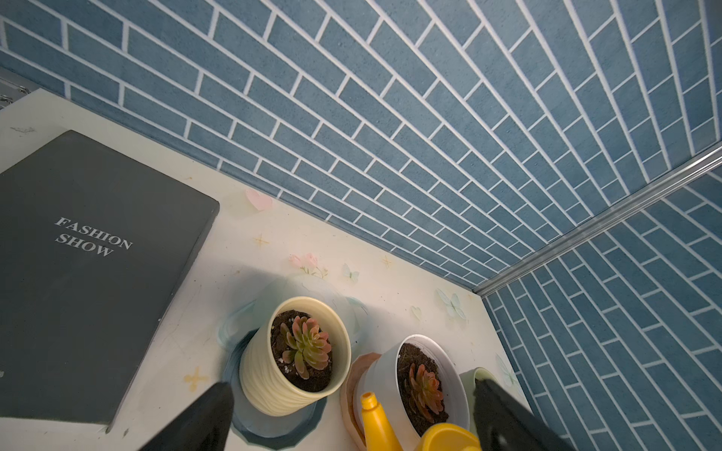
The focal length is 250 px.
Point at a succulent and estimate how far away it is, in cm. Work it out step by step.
Position in the image: (309, 345)
Edge pixels: (292, 325), (319, 369)
Span in the image = sqrt((319 - 292)^2 + (369 - 325)^2) = 52 px
Real span ≈ 5.4 cm
Distance = focal length * real span / span in the image = 250 * 5.4 / 52 = 26.0 cm
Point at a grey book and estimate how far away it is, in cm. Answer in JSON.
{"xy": [106, 227], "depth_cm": 28.3}
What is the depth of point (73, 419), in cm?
19.9
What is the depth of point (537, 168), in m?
0.563
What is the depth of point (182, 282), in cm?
33.3
